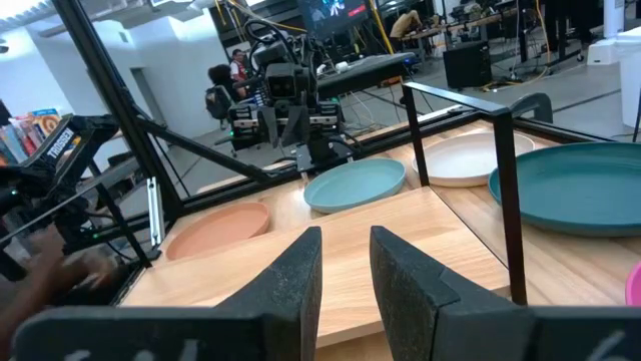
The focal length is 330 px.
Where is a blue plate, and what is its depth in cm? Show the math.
Position in the image: (368, 179)
Opposite edges: (304, 199), (404, 168)
Apparent span = sqrt((404 - 304)^2 + (199 - 168)^2) = 105 px
Physical span: about 18.0 cm
Depth = focal length * physical span / apparent span = 330 * 18.0 / 105 = 56.6 cm
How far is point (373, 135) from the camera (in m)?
0.795
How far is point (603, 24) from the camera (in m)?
3.659
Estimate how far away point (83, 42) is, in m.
0.593
